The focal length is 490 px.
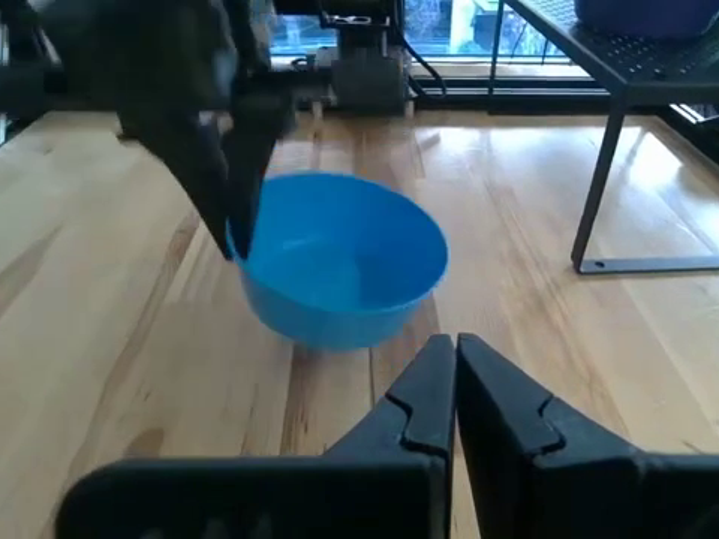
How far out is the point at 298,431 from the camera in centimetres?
24.8

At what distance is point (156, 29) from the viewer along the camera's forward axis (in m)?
0.16

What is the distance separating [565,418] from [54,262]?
38.9 cm

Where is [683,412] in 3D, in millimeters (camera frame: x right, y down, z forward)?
(173, 77, 241)

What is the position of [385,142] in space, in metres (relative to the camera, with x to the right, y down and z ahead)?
(0.029, -0.133, 0.512)

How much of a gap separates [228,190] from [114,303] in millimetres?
141

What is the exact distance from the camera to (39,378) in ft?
0.93

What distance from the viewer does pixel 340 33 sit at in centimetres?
55.1

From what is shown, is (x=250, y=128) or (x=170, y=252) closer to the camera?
(x=250, y=128)

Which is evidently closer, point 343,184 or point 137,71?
point 137,71

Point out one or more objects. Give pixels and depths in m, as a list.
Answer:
- blue bowl (345,277): 0.302 m

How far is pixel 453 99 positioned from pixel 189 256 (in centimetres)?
37.2

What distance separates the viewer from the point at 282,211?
294 millimetres

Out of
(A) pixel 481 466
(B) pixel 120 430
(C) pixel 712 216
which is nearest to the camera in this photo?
(A) pixel 481 466

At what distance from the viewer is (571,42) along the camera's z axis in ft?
1.06

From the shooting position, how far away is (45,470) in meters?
0.24

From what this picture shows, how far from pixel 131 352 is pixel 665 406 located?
302mm

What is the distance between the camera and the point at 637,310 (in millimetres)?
302
